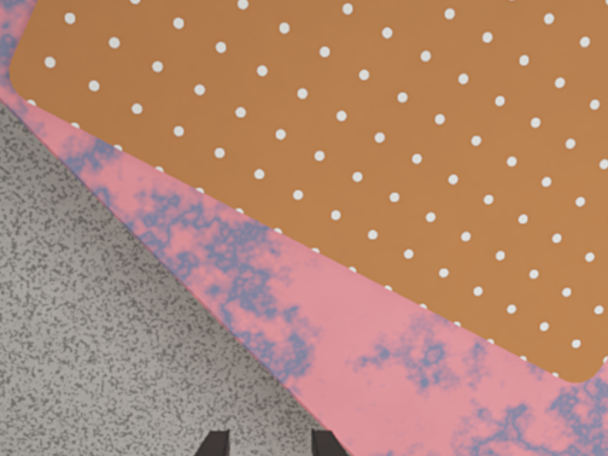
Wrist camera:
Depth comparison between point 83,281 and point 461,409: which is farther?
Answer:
point 83,281
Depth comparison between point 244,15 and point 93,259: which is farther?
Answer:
point 93,259
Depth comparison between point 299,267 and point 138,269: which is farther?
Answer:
point 138,269
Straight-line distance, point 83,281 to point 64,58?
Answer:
34.2 inches
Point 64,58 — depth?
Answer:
10.0 inches
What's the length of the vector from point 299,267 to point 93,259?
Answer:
33.4 inches
